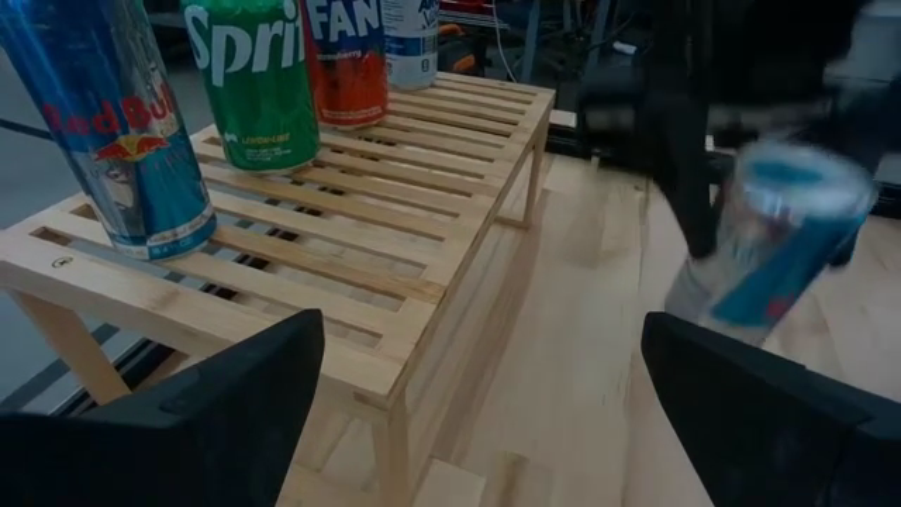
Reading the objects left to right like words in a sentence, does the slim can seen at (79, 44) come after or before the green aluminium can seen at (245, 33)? Before
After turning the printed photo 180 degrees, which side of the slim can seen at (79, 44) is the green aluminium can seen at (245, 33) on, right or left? Left
